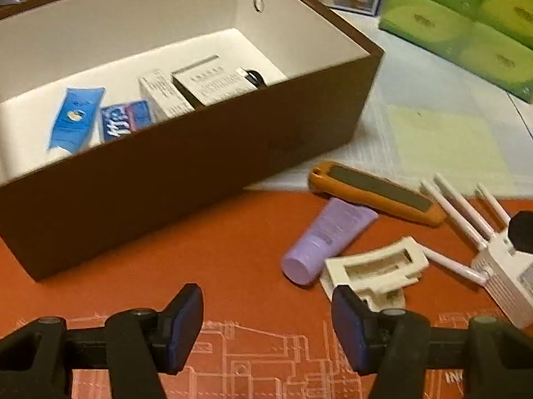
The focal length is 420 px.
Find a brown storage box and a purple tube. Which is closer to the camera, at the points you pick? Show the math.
Brown storage box: at (114, 30), depth: about 43.9 cm
Purple tube: at (342, 221), depth: about 35.9 cm
Comparison: 35.9 < 43.9
Closer to the camera: purple tube
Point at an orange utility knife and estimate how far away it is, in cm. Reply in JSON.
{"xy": [329, 178], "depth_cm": 37.8}
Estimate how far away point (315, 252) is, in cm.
32.3
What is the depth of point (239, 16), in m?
0.523
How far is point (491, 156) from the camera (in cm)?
45.8
